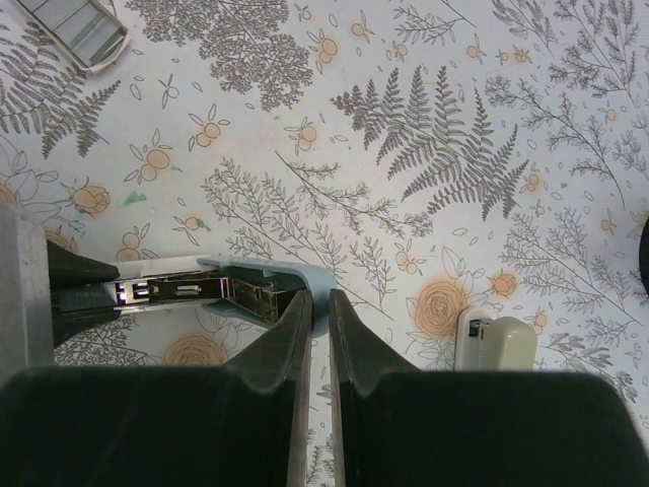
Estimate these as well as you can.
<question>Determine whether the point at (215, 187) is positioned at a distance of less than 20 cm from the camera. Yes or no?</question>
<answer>no</answer>
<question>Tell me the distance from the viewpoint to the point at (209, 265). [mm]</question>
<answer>about 224 mm</answer>
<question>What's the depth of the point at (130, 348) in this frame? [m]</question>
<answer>about 0.236 m</answer>
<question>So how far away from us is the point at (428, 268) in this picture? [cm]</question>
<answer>about 28.3 cm</answer>
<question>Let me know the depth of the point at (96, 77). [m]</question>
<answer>about 0.228 m</answer>
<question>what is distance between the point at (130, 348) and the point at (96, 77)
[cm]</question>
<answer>about 15.9 cm</answer>
